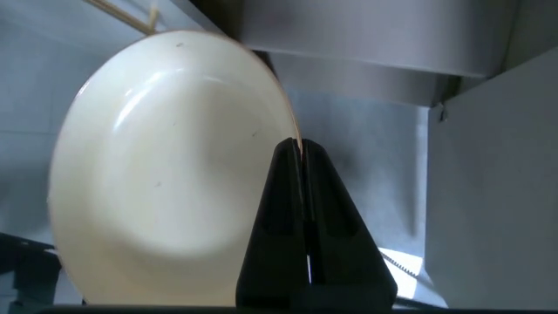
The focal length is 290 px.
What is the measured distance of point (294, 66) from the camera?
68.5cm

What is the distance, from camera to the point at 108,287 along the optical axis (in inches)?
6.31

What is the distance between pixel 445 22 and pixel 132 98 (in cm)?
37.9

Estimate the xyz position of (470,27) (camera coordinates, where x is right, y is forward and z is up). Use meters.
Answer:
(0.238, 0.355, 0.160)

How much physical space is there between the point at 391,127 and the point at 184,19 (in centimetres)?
59.2

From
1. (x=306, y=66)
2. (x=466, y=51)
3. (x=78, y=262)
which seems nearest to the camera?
(x=78, y=262)

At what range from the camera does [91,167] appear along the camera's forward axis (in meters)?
0.181

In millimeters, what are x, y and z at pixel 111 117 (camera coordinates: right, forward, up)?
(-106, 183, 25)

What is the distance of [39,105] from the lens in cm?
61.6

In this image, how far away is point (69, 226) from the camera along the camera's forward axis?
169 millimetres

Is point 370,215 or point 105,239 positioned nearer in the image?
point 105,239

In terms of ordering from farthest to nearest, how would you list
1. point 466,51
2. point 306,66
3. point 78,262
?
point 306,66, point 466,51, point 78,262

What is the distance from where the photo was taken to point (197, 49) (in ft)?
0.526

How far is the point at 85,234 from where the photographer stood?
17.1 centimetres

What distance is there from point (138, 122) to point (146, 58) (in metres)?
0.042

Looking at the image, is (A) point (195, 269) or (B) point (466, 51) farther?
(B) point (466, 51)

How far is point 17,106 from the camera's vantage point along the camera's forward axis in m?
0.582

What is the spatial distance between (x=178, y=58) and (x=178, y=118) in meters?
0.036

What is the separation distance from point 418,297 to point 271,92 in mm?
866

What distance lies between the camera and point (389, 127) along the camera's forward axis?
781mm

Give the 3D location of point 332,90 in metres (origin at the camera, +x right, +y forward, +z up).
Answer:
(0.127, 0.670, 0.153)

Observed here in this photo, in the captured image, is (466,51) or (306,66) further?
(306,66)

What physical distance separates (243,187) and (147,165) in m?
0.068
